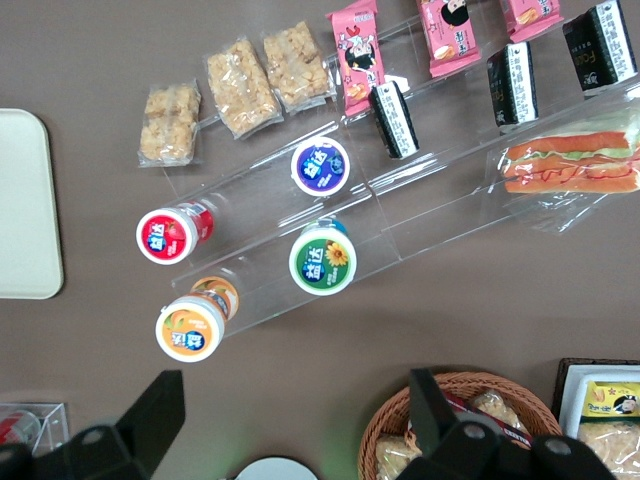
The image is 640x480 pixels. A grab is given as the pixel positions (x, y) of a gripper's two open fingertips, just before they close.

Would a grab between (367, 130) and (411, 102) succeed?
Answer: Yes

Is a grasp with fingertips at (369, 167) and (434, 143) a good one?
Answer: Yes

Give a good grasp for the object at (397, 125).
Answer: [[368, 133], [415, 114]]

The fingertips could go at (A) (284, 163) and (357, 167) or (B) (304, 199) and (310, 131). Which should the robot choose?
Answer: A

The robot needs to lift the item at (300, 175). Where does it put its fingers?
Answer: [[276, 166], [366, 167]]

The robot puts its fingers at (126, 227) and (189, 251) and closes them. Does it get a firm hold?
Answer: No

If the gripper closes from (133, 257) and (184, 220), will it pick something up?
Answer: No

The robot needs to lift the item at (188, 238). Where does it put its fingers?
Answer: [[160, 198], [192, 264]]

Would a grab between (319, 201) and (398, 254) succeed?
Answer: No

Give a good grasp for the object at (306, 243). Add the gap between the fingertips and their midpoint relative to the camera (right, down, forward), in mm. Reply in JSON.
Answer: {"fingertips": [[280, 249], [365, 258]], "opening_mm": 75, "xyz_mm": [-1, 12, 340]}

